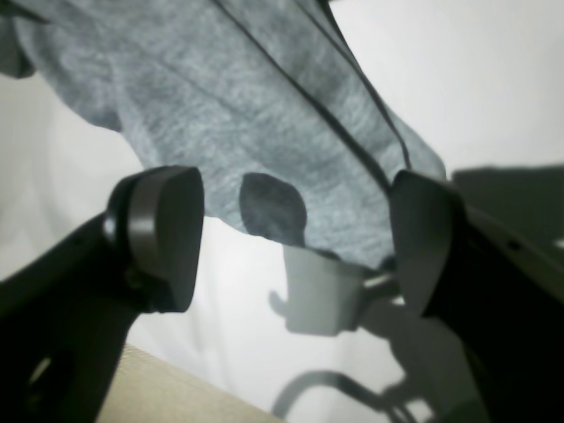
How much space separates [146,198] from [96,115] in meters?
0.161

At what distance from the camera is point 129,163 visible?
0.739 feet

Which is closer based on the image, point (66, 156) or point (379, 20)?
point (379, 20)

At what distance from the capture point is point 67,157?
23.9 centimetres

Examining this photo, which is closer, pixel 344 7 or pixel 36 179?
pixel 344 7

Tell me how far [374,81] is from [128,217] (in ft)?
0.448

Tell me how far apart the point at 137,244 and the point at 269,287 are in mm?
149

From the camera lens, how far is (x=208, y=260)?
22.8cm

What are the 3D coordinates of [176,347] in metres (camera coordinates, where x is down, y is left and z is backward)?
(0.099, 0.077, -0.256)

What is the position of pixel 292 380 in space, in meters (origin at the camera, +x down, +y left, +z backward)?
(0.114, -0.007, -0.233)

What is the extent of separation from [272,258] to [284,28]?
0.126 m

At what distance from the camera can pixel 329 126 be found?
6.34 inches

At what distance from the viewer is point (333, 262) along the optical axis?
0.656 feet

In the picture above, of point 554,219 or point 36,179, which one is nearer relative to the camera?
point 554,219

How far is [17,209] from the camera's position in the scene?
268 mm

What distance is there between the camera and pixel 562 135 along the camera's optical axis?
0.150 metres

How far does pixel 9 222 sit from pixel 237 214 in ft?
0.671

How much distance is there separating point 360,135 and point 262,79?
5.3cm

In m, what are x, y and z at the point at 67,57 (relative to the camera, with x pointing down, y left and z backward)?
(-0.089, 0.124, -0.202)

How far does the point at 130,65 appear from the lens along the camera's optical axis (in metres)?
0.187

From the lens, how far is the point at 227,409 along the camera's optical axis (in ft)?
0.840
